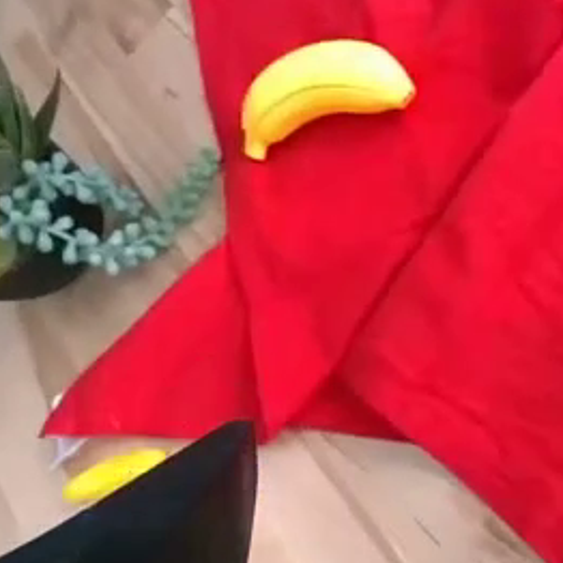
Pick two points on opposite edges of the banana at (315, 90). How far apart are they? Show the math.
Actual span ≈ 8.4 cm
Edges: (242, 118), (395, 61)
Span in pixels = √((395 − 242)² + (118 − 61)²) = 163 px
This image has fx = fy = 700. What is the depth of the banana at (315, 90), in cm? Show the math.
Depth = focal length × actual span / span in pixels = 700 × 8.4 / 163 = 36.1 cm
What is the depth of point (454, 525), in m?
0.298
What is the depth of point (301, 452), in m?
0.332
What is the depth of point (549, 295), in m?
0.297
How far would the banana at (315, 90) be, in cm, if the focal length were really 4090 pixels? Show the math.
Depth = focal length × actual span / span in pixels = 4090 × 8.4 / 163 = 210.8 cm
